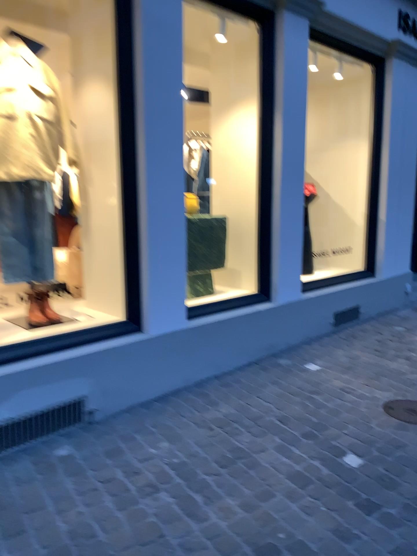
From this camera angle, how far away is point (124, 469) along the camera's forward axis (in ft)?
7.05

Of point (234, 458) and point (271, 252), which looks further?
point (271, 252)

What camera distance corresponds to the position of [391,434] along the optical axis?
2467mm

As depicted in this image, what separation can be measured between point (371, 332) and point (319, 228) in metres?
1.08

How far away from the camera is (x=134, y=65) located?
265 centimetres

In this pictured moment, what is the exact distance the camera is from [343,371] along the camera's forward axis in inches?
130

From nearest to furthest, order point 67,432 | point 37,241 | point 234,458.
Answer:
point 234,458
point 67,432
point 37,241

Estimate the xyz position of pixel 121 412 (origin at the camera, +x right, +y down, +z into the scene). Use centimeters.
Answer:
(-50, 82, 269)

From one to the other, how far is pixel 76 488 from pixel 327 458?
118 centimetres

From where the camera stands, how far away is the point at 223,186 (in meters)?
4.03

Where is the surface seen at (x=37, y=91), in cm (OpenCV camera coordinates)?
(-102, -108, 275)

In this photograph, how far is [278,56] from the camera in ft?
11.2

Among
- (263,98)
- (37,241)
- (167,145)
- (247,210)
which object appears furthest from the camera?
(247,210)

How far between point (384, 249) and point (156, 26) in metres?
3.26

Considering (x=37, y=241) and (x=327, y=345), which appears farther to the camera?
(x=327, y=345)

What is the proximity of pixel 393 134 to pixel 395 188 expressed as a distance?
1.79 ft

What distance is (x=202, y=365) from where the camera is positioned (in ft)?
10.2

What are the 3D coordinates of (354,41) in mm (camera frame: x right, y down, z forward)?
(1289, -2031, 4062)

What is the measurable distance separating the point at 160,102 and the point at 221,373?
183 centimetres

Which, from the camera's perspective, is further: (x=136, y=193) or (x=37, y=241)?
(x=37, y=241)

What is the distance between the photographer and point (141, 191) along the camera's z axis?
2727 mm

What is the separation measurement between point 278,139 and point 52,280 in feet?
6.39

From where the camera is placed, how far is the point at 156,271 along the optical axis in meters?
2.81
